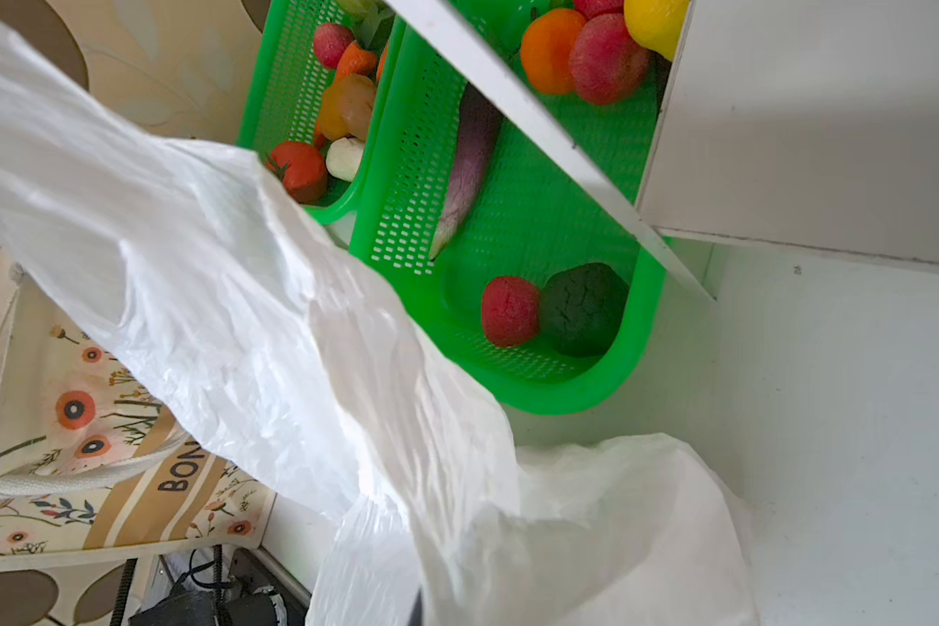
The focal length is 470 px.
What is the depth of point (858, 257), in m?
0.159
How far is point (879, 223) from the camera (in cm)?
15.5
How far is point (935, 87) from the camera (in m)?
0.153
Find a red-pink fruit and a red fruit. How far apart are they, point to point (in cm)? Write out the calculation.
Red-pink fruit: at (610, 63), depth ≈ 34.1 cm
Red fruit: at (507, 297), depth ≈ 36.0 cm
Offset in the image plane ≈ 17.4 cm
Depth offset = 36.0 − 34.1 = 1.9 cm
Straight-line distance = √(offset in the image plane² + depth offset²) = √(17.4² + 1.9²) = 17.5 cm
